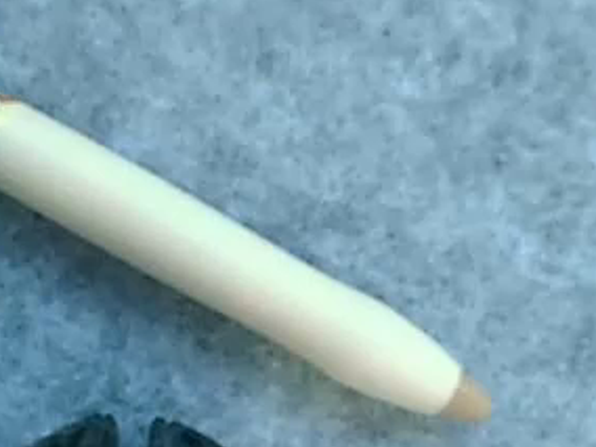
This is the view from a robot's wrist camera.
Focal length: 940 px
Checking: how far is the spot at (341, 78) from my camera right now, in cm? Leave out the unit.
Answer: 12.3
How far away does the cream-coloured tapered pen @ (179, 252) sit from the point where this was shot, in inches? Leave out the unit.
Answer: 4.4
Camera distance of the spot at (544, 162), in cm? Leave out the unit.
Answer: 12.6
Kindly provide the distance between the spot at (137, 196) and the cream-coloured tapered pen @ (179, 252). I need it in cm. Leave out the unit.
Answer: 0.8
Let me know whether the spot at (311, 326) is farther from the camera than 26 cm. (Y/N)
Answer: N
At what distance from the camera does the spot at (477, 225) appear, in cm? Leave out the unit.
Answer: 12.5
